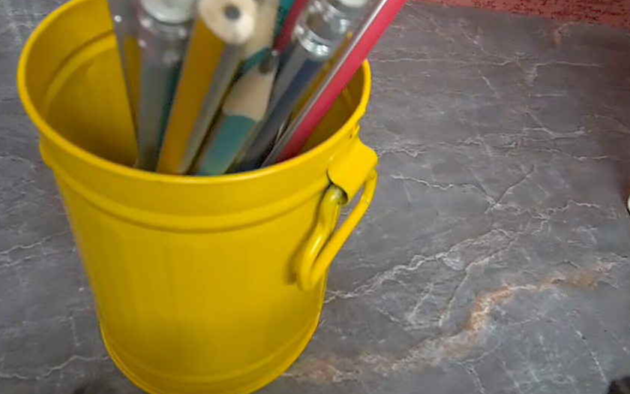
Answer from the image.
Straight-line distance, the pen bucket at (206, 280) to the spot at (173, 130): 2 in.
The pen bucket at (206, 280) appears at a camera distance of 6 in.
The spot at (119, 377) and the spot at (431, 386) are 5 in apart.
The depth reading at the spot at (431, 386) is 8 in.
